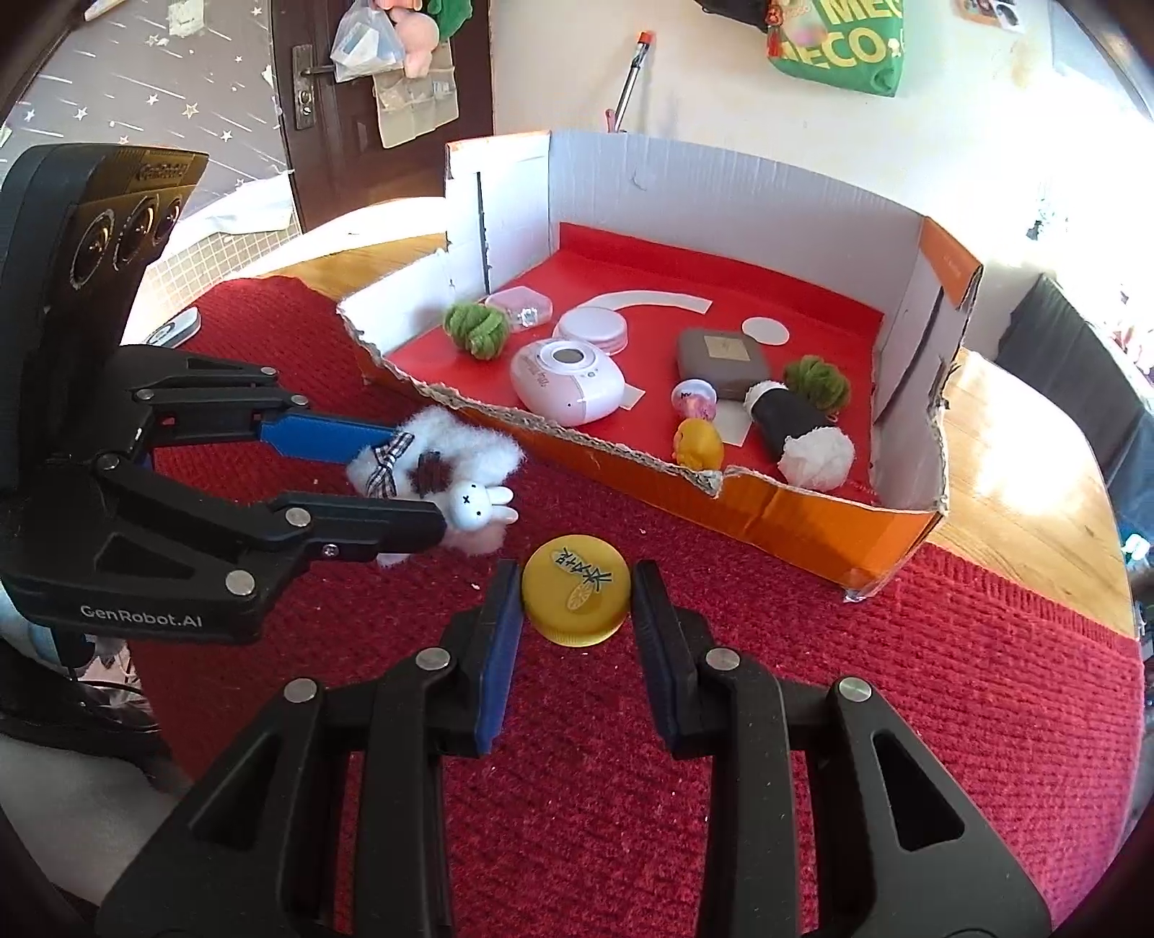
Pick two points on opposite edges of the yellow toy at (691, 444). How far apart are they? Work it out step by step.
Real size ~ 2.0 cm
Endpoints: (674, 444), (723, 444)
Size in the image = 723 - 674 = 49 px
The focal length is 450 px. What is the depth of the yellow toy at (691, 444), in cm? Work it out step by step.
Depth = focal length * real size / size in the image = 450 * 2.0 / 49 = 18.4 cm
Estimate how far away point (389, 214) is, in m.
0.466
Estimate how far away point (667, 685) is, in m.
0.073
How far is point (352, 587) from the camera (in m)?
0.139
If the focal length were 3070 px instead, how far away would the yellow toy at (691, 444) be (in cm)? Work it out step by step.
Depth = focal length * real size / size in the image = 3070 * 2.0 / 49 = 125.3 cm
